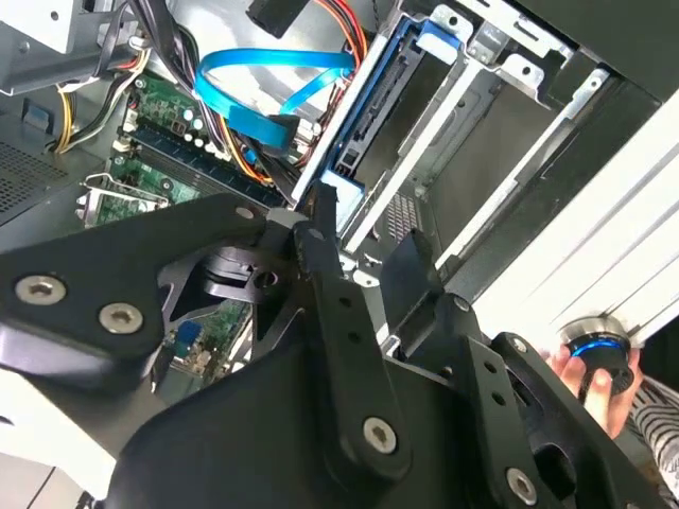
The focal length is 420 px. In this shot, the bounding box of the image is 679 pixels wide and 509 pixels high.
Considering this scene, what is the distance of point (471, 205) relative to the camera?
0.260 metres

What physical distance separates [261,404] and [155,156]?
0.315m

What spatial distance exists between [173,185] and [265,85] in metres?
0.119

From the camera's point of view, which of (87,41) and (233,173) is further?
(233,173)

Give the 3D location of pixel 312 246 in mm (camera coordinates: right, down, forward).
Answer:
(-7, -2, 110)

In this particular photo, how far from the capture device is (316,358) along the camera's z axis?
0.251 feet

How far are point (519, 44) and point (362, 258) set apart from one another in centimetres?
12.5

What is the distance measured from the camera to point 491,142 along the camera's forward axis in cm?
27.1

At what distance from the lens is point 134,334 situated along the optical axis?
0.064 meters

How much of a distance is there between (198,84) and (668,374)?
2.648 feet

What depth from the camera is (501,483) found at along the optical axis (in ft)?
0.211

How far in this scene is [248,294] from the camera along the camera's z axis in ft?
0.348

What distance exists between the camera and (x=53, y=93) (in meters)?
0.343

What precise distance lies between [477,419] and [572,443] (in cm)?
3.3

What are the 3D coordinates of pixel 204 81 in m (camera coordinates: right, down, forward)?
(-0.050, -0.065, 0.157)

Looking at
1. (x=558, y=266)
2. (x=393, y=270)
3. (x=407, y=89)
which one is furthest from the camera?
(x=558, y=266)

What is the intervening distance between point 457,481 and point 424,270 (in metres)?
0.069

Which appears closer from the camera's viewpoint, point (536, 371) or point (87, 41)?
point (536, 371)

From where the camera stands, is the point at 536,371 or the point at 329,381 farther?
the point at 536,371

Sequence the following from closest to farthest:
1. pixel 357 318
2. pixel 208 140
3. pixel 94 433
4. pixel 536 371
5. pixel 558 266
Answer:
pixel 94 433 → pixel 357 318 → pixel 536 371 → pixel 208 140 → pixel 558 266

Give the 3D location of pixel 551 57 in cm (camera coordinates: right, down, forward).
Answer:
(8.4, -7.6, 16.3)

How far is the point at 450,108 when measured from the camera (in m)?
0.182

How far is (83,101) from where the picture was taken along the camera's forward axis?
13.50 inches
